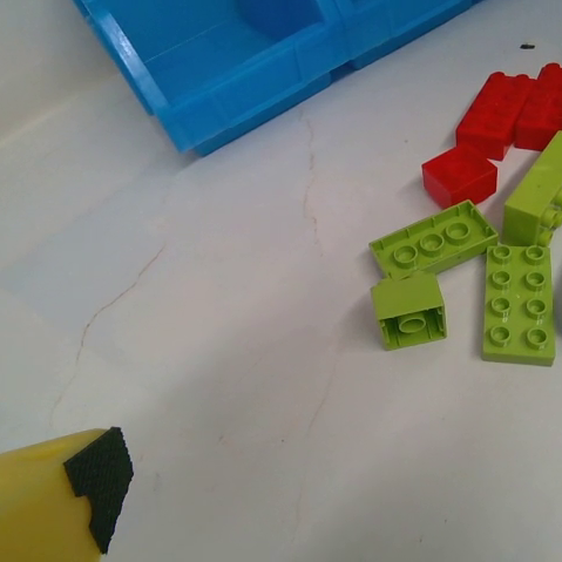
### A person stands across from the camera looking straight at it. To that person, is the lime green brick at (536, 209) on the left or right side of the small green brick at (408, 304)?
Left.

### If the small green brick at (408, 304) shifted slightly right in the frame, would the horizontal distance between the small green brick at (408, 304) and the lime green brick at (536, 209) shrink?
Yes.

